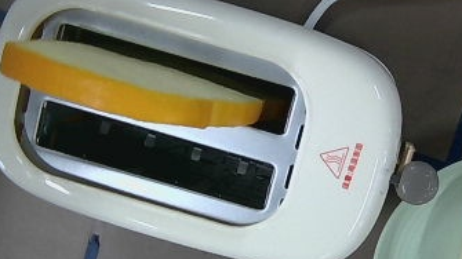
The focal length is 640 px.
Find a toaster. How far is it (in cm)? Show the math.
Pixel: (284, 192)
Edges: (160, 238), (225, 4)
Size in the image = √((225 - 160)² + (238 - 4)²) = 243 px
Physical size ≈ 12.9 cm
Distance from the camera = focal length · physical size / size in the image = 640 · 12.9 / 243 = 34.0 cm
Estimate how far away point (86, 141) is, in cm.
36.8
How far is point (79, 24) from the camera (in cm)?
33.3
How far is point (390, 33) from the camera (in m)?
0.473
